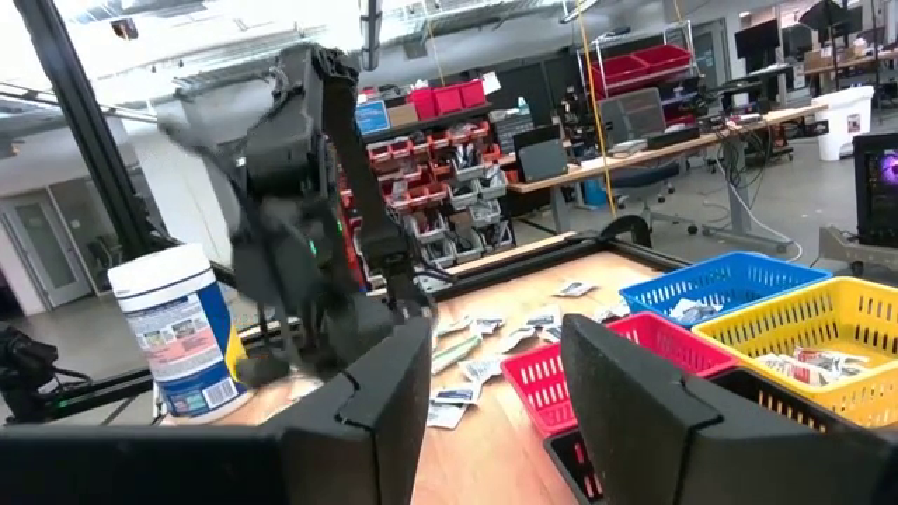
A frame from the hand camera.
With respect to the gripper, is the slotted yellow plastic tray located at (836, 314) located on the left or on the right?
right
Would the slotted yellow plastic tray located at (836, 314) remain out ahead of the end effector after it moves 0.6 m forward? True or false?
false
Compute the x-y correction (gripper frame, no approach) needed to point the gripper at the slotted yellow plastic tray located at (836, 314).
right: 0.324 m; down: 0.130 m
